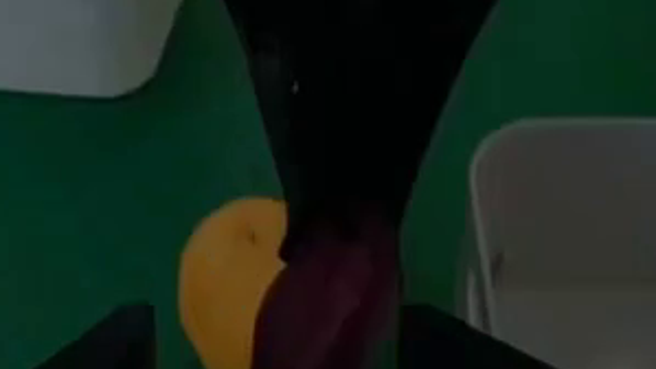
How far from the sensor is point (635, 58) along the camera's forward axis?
0.36 m

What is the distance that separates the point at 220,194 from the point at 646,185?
16.0 cm

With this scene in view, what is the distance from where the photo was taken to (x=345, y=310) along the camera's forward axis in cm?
12.6

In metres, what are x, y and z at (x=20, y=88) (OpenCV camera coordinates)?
(-0.153, -0.048, 0.337)

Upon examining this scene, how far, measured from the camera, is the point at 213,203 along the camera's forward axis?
0.30 meters

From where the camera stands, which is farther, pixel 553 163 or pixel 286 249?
pixel 553 163

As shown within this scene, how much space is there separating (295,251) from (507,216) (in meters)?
0.12

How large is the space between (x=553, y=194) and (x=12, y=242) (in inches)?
8.36

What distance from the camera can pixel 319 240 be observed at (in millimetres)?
132

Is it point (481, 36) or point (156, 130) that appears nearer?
point (156, 130)

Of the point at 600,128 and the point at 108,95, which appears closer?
the point at 600,128

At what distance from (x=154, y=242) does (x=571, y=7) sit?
0.24 m

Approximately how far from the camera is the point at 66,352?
0.08m

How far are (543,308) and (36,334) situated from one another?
0.627 ft

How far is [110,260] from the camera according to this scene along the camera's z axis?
0.28 metres

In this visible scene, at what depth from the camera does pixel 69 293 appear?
0.898 ft

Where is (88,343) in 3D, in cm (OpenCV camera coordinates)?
(-3.0, 2.0, 8.4)

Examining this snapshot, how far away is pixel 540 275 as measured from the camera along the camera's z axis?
0.28 metres

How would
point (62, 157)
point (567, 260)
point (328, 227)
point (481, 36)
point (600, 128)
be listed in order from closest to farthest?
point (328, 227), point (600, 128), point (567, 260), point (62, 157), point (481, 36)

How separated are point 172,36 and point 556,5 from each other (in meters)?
0.20

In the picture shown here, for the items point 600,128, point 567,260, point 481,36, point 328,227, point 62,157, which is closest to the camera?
point 328,227

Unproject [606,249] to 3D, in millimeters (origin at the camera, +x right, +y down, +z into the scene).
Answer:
(95, 23, 262)

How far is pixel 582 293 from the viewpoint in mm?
276
